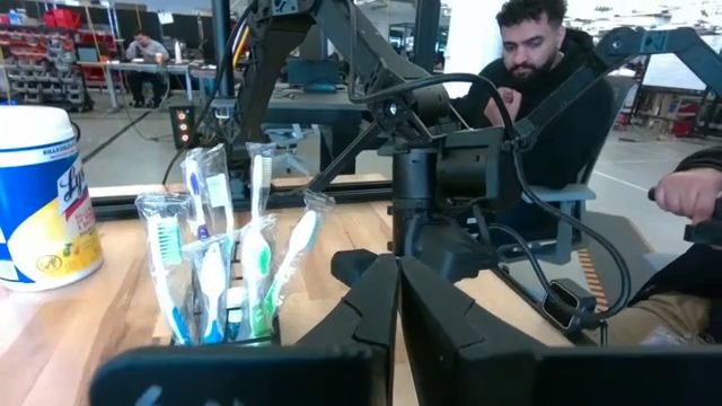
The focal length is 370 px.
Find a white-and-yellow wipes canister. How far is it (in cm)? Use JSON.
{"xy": [51, 253], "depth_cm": 43.4}
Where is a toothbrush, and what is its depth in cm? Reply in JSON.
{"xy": [164, 230], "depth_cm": 23.0}
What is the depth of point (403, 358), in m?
0.390
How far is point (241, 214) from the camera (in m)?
0.647
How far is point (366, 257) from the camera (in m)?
0.384
